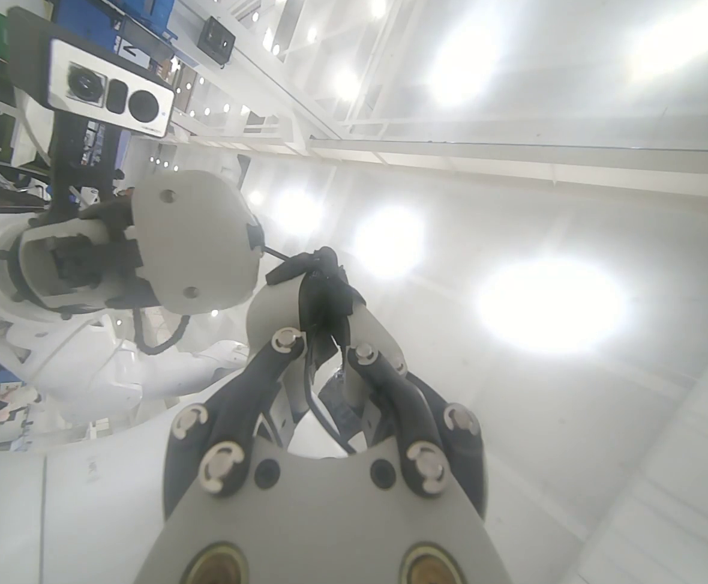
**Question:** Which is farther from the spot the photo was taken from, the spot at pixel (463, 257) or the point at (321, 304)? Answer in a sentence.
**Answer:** The spot at pixel (463, 257) is further away.

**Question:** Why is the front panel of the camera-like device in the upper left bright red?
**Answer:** Its front panel is white, not red.

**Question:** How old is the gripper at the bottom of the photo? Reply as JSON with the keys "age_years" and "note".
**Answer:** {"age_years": null, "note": "The photo doesn't show how old the gripper is."}

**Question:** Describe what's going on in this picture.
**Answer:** A grey and black robot gripper reaches up from the bottom of the view, with white robot arm parts to the left. Behind it is a bright indoor space with a pale ceiling and several glowing lights. Some blue objects and other equipment can be seen along the left side.

